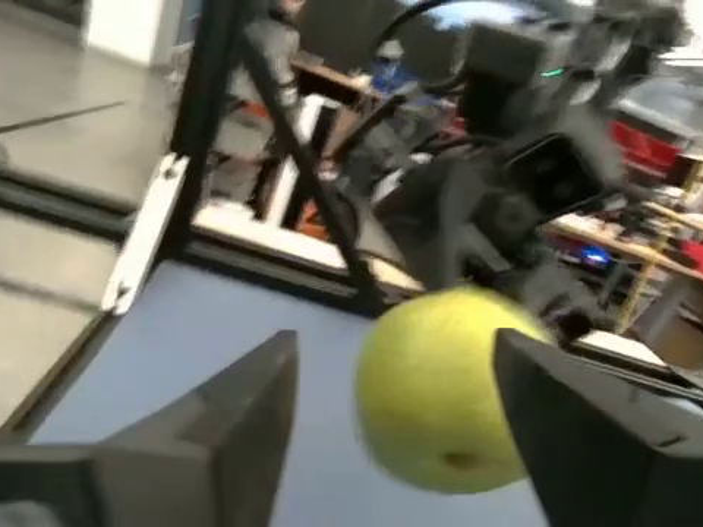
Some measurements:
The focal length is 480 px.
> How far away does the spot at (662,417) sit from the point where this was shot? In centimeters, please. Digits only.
6.5
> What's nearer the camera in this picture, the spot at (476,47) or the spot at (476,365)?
spot at (476,365)
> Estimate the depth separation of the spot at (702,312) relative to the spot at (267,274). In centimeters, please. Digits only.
240.4
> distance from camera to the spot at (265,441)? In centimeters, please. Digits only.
8.0
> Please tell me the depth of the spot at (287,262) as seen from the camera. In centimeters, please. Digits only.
53.2
